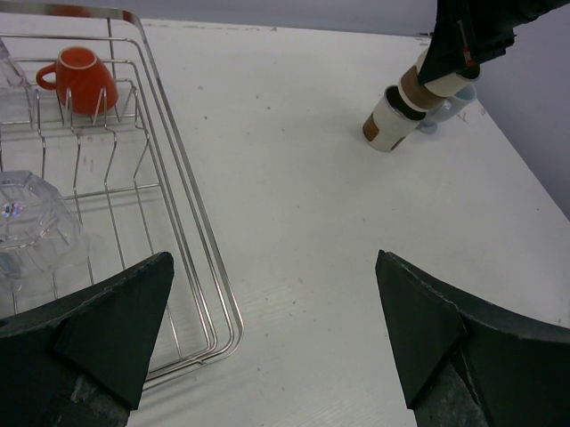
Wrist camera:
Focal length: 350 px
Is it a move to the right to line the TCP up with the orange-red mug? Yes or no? no
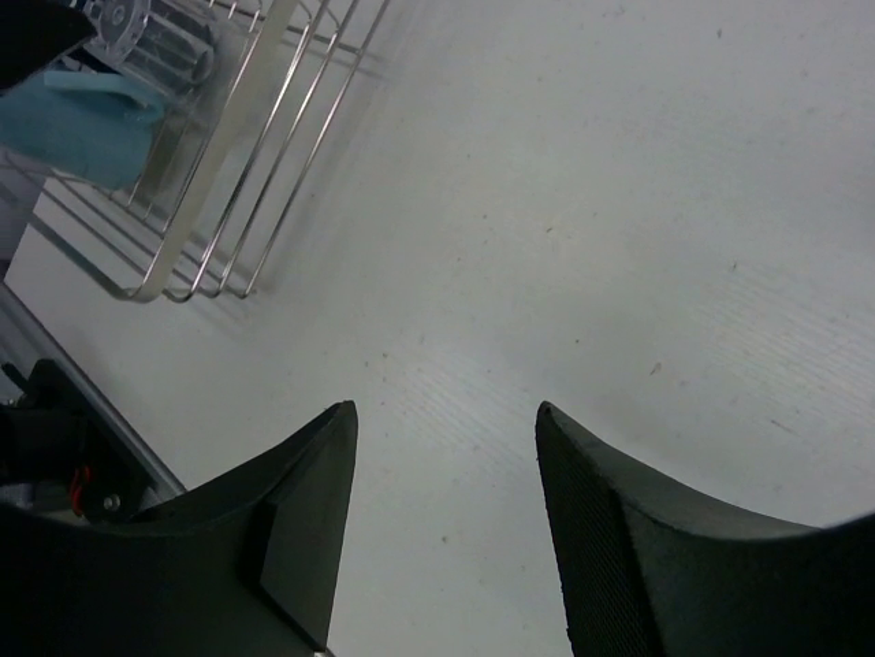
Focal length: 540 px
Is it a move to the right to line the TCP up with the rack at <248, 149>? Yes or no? no
